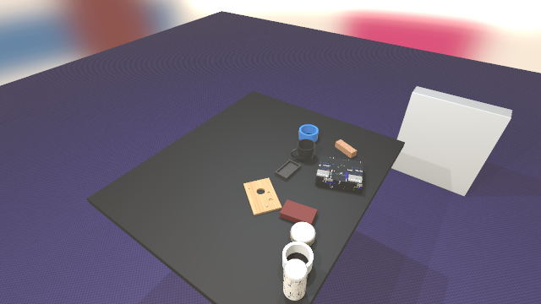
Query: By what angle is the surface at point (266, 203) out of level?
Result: ~2°
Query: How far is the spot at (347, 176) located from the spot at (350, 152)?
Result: ~0.182 metres
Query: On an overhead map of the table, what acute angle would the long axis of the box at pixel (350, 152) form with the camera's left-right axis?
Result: ~56°
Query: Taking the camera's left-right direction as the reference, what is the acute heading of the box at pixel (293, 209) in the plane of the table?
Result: ~25°
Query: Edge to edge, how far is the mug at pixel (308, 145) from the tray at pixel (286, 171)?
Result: ~0.014 metres
